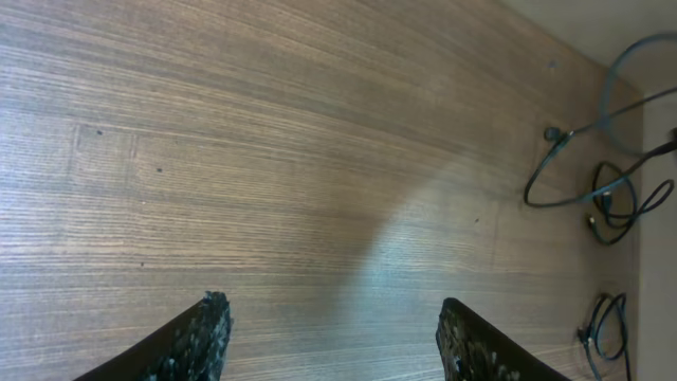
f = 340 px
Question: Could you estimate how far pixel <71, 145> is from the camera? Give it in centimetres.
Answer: About 24.3 cm

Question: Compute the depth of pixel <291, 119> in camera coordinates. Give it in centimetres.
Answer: About 32.9 cm

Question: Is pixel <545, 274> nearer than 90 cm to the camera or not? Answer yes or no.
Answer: Yes

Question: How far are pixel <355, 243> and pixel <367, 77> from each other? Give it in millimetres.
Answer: About 180 mm

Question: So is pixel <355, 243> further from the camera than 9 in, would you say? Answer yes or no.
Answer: Yes

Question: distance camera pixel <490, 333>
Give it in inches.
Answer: About 2.8 in

